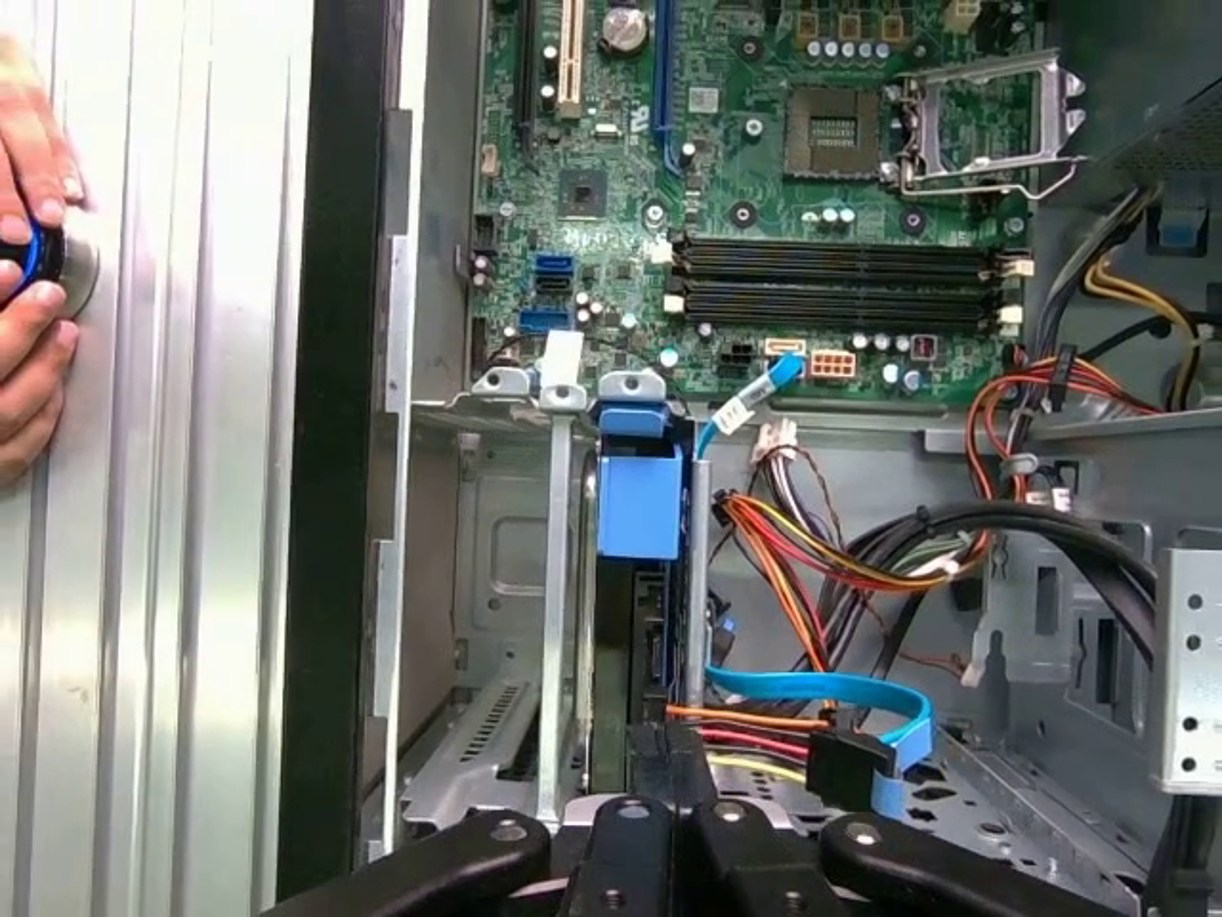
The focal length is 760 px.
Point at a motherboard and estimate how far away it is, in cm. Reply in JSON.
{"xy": [690, 201], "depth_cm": 33.8}
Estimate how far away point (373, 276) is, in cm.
18.4
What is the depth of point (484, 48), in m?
0.345
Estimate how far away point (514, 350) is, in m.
0.339
